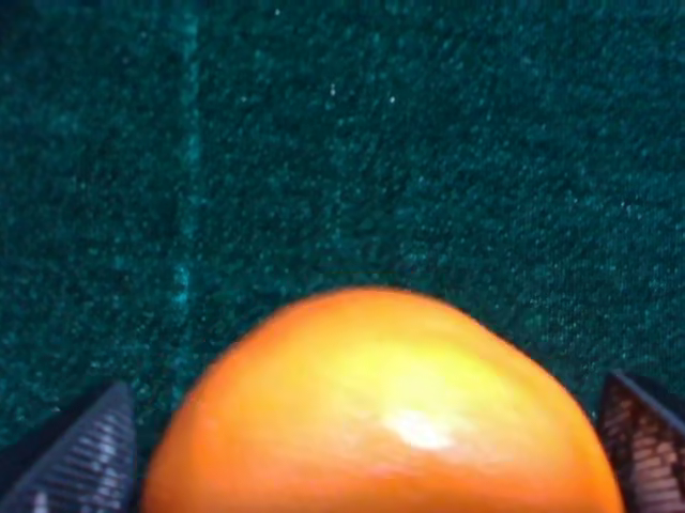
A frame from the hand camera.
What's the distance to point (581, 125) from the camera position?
It's 14.2 cm away.
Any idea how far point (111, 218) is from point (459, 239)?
Close to 7.2 cm.
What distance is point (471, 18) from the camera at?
Looks like 13.9 cm.
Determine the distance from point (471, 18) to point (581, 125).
3.3 cm
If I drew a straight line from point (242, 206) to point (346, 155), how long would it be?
2.4 cm
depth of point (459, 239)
Around 13.9 cm.
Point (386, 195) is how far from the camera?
Its depth is about 13.7 cm.
